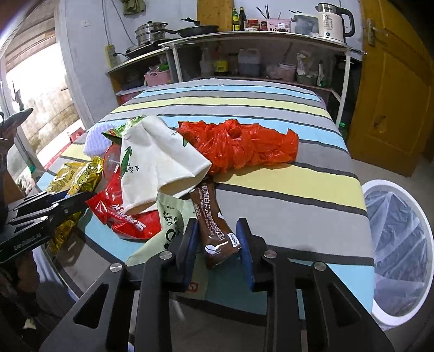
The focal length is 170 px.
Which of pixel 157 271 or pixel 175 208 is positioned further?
pixel 175 208

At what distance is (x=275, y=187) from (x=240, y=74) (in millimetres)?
1176

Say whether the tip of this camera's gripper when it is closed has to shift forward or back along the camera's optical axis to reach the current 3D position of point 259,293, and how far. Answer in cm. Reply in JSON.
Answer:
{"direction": "back", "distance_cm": 4.1}

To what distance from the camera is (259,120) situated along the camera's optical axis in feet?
0.802

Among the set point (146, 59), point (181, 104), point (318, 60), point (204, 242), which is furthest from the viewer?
point (146, 59)

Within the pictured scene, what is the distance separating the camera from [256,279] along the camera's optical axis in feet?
0.210

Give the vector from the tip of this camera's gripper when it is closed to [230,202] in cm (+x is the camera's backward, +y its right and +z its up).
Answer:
(-1.3, 1.2, 1.9)

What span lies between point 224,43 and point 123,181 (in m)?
1.266

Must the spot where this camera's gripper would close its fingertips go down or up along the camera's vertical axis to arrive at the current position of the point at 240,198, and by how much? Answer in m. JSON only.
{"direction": "up", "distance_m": 0.022}

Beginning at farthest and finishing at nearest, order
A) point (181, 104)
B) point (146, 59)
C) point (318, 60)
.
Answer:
point (146, 59) → point (318, 60) → point (181, 104)

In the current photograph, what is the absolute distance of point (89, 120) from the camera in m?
1.052

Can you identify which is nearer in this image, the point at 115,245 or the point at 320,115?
the point at 115,245

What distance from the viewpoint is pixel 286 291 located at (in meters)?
0.051

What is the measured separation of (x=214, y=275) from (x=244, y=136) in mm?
115

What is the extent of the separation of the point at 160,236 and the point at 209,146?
80mm

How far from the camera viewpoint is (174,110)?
0.313 meters

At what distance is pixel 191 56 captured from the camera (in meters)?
0.957

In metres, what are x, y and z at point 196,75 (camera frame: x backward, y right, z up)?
(-1.078, -0.145, 0.810)

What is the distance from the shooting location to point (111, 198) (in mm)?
138

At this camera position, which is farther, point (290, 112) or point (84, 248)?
point (290, 112)

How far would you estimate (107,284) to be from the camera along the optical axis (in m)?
0.051

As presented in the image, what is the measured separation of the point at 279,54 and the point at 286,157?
1244mm

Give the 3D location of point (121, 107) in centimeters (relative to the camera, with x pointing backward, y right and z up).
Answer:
(-42.0, -29.1, 23.0)

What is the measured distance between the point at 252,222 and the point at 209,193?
44mm

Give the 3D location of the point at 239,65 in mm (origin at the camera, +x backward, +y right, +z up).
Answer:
(-957, 167, 819)

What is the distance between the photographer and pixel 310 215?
124 mm

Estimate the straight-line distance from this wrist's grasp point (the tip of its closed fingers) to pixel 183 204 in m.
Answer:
0.034
